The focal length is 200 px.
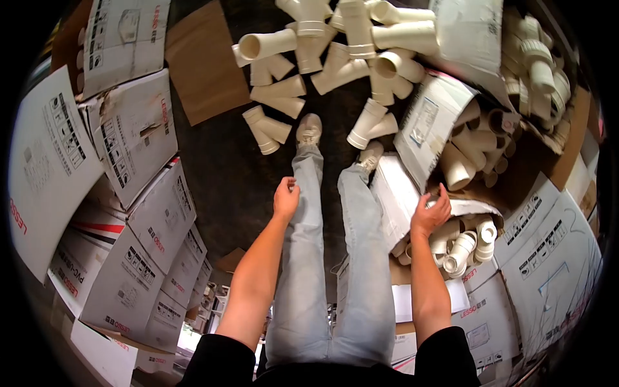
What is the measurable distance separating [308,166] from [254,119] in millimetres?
276

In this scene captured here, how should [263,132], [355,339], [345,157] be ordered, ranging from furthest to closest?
[345,157] > [263,132] > [355,339]

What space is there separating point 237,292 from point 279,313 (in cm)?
18.4

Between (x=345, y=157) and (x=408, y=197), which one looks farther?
(x=345, y=157)

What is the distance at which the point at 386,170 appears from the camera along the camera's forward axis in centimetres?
72.3

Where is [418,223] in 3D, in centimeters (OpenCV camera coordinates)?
(28.4, 8.8, 46.1)

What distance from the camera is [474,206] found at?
0.465m

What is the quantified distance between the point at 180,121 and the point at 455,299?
1506 millimetres

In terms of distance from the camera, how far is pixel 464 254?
49.2 cm

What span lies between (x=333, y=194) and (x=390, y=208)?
1.462 ft

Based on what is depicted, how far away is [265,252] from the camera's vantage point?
38.4 centimetres

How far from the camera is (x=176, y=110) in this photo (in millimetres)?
725

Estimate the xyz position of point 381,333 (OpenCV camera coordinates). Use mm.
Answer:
(172, 346, 360)

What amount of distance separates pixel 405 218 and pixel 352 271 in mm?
217

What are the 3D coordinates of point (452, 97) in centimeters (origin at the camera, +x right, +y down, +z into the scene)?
(34.5, -22.3, 34.9)

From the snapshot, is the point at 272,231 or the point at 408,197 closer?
the point at 272,231

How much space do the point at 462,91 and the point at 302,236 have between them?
21.81 inches

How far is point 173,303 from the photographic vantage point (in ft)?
2.759

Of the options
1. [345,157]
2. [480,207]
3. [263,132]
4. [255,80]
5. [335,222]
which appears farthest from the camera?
[335,222]

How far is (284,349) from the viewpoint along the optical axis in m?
0.346

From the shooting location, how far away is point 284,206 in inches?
20.25

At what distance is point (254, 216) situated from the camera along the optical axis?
1.225 m

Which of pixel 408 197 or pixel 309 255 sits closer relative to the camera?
pixel 309 255
